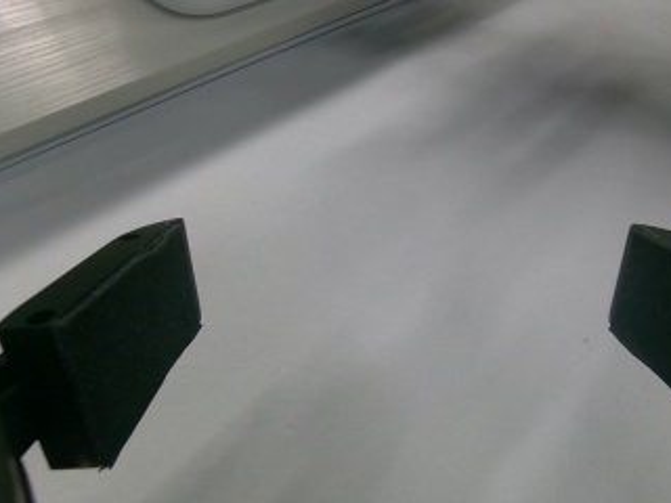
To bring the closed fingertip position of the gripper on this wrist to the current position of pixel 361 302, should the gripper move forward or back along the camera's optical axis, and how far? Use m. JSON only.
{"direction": "forward", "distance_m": 0.044}

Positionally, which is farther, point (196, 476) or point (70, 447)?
point (196, 476)

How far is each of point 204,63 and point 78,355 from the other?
7.05 inches

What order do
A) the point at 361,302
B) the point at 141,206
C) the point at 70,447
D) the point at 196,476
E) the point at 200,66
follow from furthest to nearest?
the point at 200,66, the point at 141,206, the point at 361,302, the point at 196,476, the point at 70,447

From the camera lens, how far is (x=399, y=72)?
23.7 cm

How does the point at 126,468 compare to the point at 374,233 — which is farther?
the point at 374,233

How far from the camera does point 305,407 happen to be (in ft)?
0.44

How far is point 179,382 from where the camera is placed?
137mm

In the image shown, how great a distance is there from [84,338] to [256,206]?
11.6 cm

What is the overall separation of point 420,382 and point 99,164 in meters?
0.15

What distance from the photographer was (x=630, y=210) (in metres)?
0.18

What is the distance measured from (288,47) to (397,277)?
0.15 meters

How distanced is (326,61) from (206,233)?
124mm

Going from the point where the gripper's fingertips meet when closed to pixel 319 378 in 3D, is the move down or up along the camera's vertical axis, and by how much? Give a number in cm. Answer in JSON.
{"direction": "down", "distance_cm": 3.6}

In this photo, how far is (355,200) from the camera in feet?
0.60

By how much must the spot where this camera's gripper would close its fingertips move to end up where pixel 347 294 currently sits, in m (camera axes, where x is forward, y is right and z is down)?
(0.046, -0.015, 0.013)

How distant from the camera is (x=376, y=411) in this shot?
132mm

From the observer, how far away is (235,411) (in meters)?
0.13

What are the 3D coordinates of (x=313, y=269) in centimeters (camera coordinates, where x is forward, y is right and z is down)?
(16.2, -0.7, 0.6)

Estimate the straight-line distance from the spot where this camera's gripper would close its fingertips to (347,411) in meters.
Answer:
0.05

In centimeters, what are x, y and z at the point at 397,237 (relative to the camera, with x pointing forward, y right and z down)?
(17.1, 2.4, -0.5)

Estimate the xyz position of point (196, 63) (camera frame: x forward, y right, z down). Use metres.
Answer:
(0.210, -0.062, -0.084)

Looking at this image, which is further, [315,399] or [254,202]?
[254,202]

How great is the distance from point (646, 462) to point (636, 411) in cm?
1.5

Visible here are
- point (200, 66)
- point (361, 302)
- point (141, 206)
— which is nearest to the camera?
point (361, 302)

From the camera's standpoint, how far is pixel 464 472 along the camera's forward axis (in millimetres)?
122

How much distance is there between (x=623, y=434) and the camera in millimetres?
128
